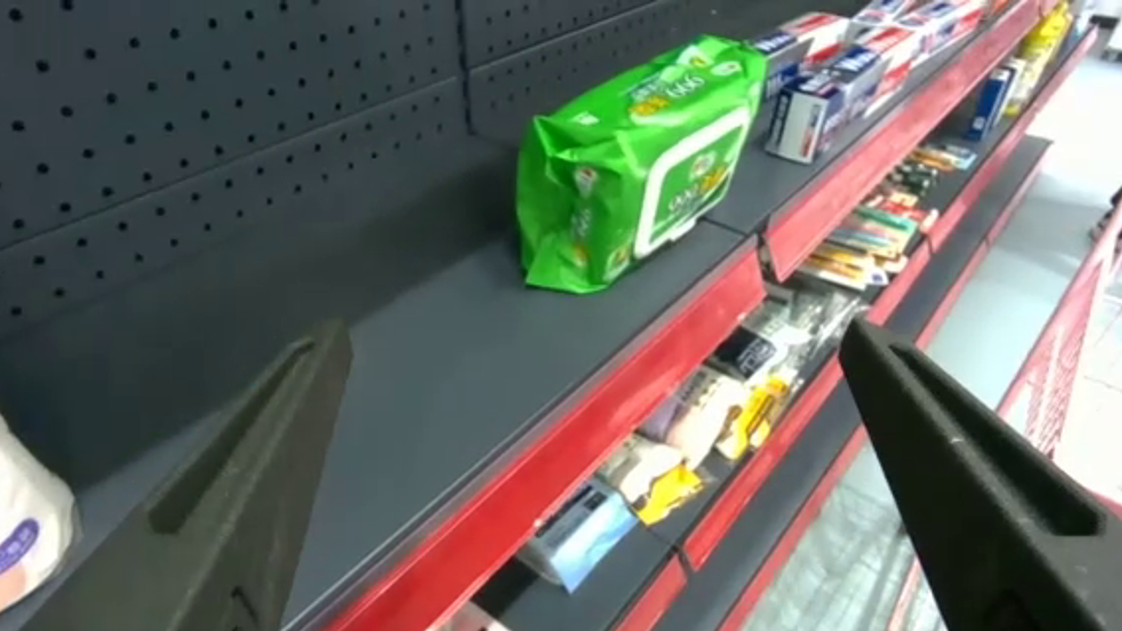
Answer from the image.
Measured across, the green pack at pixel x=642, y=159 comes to 11.0 cm.
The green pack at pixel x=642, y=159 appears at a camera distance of 36.5 cm.
